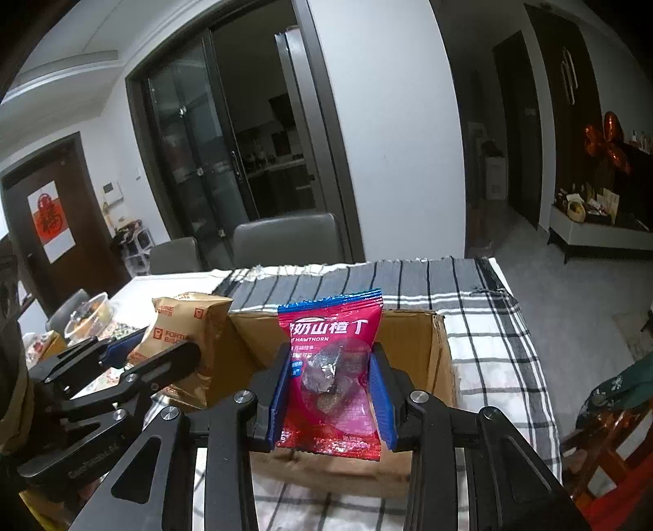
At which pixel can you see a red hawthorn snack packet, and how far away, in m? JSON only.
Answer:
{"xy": [333, 368], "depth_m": 0.100}

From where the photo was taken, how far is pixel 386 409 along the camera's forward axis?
0.077 m

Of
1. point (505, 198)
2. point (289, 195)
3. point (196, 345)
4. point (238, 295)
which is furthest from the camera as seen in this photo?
point (289, 195)

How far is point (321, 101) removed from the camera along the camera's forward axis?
1.016 m

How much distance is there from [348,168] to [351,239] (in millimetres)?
412

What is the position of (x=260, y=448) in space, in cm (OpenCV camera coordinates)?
(-2.2, 5.2, 6.4)

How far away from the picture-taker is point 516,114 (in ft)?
5.743

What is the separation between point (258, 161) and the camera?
344.0 cm

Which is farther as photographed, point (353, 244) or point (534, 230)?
point (534, 230)

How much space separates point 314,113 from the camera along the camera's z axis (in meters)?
1.173

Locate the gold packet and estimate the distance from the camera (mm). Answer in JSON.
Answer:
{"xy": [184, 327], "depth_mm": 132}

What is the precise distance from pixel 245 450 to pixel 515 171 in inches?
132.45

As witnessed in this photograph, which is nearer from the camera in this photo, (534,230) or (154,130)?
(154,130)

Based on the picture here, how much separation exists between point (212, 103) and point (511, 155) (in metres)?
3.142

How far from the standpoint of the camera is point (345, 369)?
0.101 metres

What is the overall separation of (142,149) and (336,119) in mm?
1561

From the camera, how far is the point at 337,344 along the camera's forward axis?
0.345ft

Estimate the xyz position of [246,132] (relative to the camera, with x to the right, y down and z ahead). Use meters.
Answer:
(-1.283, -2.269, 3.199)

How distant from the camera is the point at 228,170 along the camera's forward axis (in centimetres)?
147.4

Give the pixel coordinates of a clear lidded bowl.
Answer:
(88,319)
